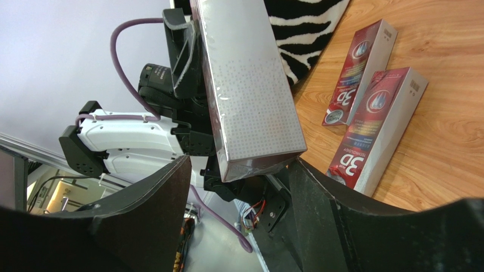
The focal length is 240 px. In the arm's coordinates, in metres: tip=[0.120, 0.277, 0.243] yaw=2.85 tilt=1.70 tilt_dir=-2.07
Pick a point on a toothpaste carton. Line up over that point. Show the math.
Toothpaste carton: pixel (397, 86)
Going straight down, the gripper lands at: (452, 264)
Gap right in the image: about 0.083 m (as if seen from straight overhead; perspective puts the point's pixel left of the landing spot)
Gap up in the image: about 0.179 m
Image right, in the arm's axes = (cos(yaw), sin(yaw)) = (cos(2.85), sin(2.85)) = (-0.958, 0.287)
Image up, in the arm's axes = (-sin(yaw), cos(yaw)) = (-0.287, -0.958)
Move = gap right * image right + gap up * image up = 0.083 * (-0.958, 0.287) + 0.179 * (-0.287, -0.958) = (-0.131, -0.148) m
New position = tip + move = (0.120, 0.277) + (-0.131, -0.148) = (-0.011, 0.129) m
Distance to move = sqrt((-0.131)^2 + (-0.148)^2) = 0.198 m
Lined up already (within 0.02 m)? 0.198 >= 0.02, so no
